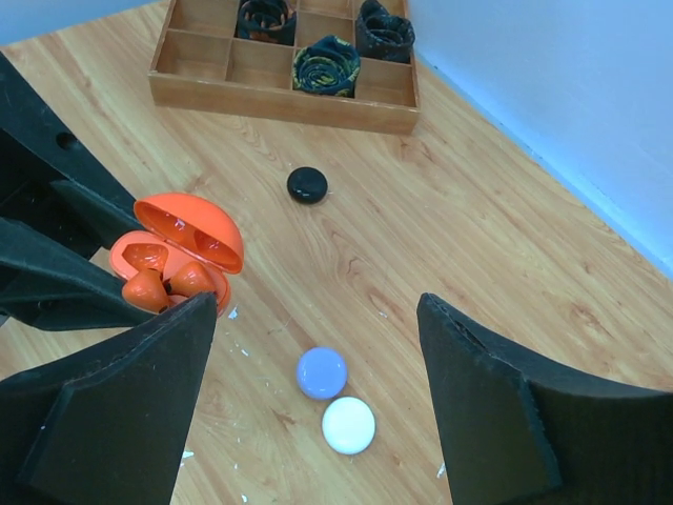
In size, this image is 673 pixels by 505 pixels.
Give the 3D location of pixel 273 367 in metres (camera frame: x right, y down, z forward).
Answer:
(-0.059, 0.116, 0.403)

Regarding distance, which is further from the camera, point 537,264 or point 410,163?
point 410,163

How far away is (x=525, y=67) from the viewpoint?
1.895 feet

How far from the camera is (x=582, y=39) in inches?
19.90

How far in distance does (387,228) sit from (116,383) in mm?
438

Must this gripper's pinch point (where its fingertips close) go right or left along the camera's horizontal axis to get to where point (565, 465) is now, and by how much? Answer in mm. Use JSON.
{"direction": "right", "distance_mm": 41}

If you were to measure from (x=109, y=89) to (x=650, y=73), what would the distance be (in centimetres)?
66.2

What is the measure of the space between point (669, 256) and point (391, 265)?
1.328 ft

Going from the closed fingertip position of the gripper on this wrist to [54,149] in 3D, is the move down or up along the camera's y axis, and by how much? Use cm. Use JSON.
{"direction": "up", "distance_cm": 5.9}

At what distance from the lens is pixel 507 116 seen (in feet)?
2.093

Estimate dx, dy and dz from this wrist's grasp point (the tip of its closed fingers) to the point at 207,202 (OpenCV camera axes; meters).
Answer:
(-0.043, -0.038, 0.010)

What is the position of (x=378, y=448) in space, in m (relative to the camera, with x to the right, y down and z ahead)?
(0.042, 0.188, 0.385)

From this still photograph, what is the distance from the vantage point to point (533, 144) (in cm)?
62.6

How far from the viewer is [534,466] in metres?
0.067

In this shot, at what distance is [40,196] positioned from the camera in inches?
7.15

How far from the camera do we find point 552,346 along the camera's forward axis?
0.468 m

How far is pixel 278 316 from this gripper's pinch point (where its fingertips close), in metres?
0.288

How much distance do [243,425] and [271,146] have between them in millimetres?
334

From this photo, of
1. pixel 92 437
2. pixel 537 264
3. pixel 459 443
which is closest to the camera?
pixel 92 437

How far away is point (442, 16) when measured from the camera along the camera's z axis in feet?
2.079

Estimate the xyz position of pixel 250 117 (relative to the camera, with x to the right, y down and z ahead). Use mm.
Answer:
(-111, -177, 547)

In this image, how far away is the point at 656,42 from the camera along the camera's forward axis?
45.3 cm

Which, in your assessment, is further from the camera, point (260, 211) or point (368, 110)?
point (368, 110)

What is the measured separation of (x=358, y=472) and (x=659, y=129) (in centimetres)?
52.9

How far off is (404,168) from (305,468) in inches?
14.90

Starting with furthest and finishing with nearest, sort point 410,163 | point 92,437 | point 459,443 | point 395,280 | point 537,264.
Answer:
point 410,163
point 537,264
point 395,280
point 459,443
point 92,437

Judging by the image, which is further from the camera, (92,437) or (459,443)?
(459,443)
